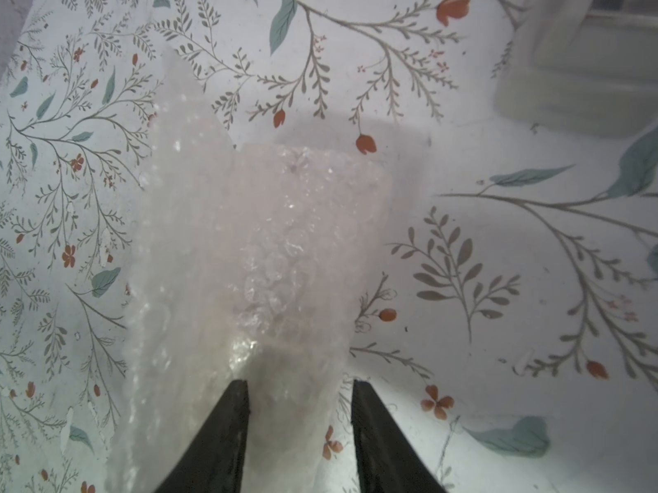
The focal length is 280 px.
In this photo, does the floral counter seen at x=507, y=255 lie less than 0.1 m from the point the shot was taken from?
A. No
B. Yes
A. No
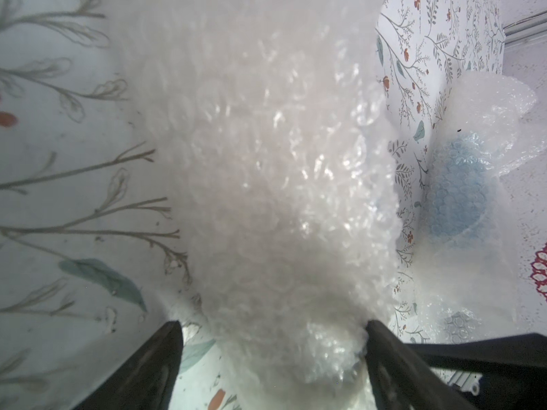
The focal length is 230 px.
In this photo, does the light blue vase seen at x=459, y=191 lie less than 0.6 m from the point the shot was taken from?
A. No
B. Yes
B. Yes
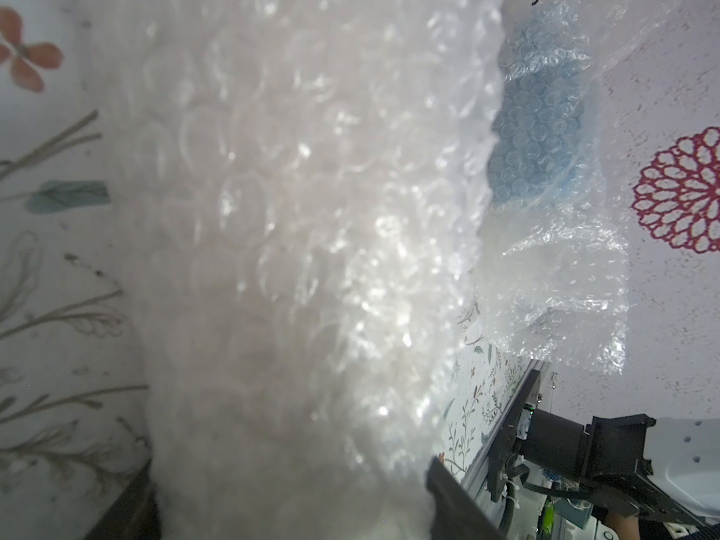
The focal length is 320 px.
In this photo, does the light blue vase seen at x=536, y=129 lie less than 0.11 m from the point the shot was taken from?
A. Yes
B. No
B. No
